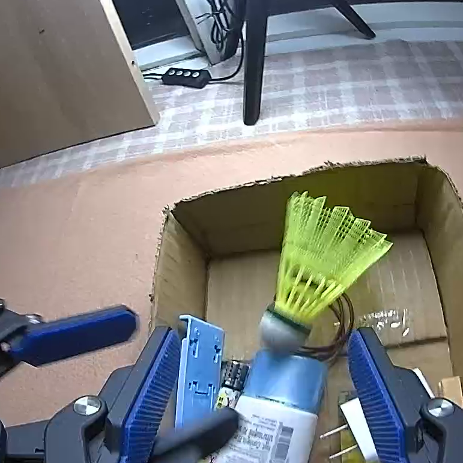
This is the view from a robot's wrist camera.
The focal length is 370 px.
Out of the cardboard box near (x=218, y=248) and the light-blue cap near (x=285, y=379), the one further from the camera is the cardboard box.
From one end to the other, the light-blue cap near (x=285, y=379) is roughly 4 centimetres.
